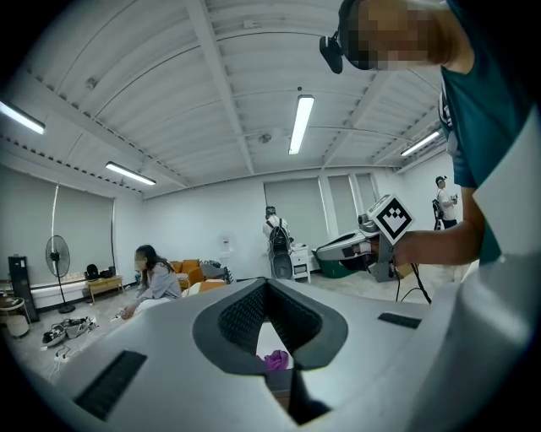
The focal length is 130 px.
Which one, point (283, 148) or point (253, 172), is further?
point (253, 172)

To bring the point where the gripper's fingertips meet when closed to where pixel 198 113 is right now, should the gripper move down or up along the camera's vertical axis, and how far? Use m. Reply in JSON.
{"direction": "up", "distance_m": 1.516}

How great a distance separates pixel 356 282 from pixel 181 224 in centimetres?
471.8

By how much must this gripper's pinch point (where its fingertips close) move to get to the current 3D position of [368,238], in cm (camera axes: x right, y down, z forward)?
(18.0, -1.0, 9.2)

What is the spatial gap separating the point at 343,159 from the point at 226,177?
3.461 metres

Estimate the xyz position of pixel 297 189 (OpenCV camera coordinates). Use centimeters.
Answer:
(85.3, -75.8, 364.5)

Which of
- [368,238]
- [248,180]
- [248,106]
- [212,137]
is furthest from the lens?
[248,180]

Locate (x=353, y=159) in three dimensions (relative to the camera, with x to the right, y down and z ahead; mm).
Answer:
(2616, -1710, 3329)

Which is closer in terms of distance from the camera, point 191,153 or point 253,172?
point 191,153

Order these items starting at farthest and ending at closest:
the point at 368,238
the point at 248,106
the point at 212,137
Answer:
the point at 212,137 → the point at 248,106 → the point at 368,238

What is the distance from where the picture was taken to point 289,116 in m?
1.773

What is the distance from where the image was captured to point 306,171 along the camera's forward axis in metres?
3.593

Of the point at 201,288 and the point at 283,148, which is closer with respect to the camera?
the point at 201,288

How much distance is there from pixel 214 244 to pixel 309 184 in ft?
10.663

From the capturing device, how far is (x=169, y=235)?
3.336 metres

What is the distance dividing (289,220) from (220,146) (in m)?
2.508

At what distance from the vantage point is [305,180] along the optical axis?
3.679m

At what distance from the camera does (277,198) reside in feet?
11.827

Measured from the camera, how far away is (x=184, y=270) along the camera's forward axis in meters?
3.056

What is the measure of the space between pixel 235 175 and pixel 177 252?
287.9 cm

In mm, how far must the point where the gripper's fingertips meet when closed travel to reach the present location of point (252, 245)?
3310

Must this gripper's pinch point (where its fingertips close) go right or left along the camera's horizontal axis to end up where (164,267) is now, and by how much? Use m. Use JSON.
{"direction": "left", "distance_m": 1.133}

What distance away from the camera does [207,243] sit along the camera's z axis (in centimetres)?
331.4

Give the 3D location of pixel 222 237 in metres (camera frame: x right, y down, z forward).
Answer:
(-1.198, 0.584, 3.185)

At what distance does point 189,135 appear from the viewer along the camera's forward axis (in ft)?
5.806

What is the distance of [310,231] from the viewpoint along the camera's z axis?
3493 mm

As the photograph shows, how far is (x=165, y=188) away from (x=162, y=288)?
3.554 m
